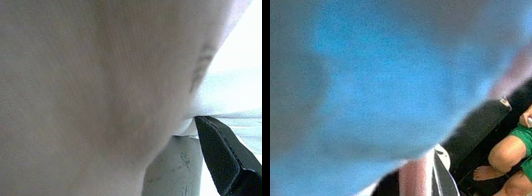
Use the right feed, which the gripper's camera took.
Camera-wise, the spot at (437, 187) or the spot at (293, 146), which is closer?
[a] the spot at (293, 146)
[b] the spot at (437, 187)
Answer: [a]
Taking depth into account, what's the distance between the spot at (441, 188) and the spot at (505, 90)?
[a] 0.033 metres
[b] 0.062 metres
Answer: [a]
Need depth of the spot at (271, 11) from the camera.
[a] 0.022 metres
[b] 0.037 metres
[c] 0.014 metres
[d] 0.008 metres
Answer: [b]
